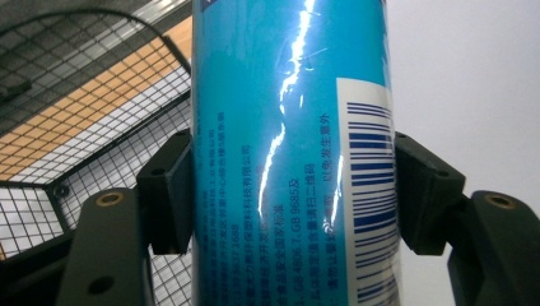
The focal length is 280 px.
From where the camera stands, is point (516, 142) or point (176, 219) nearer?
point (176, 219)

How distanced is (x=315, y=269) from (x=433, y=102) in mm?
289

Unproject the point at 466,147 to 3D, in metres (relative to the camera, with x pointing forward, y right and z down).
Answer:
(0.281, 0.201, -0.006)

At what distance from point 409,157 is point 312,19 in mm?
52

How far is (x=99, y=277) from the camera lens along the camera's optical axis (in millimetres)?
50

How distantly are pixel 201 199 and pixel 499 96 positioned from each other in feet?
1.122

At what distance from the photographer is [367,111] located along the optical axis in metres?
0.075

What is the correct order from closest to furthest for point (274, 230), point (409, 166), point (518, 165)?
point (274, 230) < point (409, 166) < point (518, 165)

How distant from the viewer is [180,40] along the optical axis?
33.7 centimetres

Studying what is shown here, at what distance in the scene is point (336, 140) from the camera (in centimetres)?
7.0

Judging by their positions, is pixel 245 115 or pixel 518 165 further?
pixel 518 165

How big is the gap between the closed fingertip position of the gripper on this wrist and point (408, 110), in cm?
23.5

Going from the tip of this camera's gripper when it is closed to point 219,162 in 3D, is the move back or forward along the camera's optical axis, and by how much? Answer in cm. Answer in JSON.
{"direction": "back", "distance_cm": 3.4}

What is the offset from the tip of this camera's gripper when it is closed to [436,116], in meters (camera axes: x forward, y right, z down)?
(0.180, 0.169, -0.034)

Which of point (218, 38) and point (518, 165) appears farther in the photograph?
point (518, 165)

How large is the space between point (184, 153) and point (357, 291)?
6.2cm

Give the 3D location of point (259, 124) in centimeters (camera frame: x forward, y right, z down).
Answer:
(7.0, -0.3, -0.7)

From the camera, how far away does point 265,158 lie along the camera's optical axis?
6.9cm

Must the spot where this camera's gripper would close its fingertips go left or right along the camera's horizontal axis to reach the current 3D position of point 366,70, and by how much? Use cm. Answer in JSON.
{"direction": "right", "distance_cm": 2.2}

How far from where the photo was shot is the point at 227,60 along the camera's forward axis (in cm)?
7.5

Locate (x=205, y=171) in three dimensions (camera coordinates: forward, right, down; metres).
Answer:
(0.077, -0.018, 0.005)

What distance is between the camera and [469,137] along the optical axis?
282 mm

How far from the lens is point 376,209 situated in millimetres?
73

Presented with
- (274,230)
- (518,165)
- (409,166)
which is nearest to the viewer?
(274,230)

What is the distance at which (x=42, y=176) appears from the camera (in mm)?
291

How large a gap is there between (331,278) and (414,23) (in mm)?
334

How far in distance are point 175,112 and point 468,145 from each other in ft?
1.011
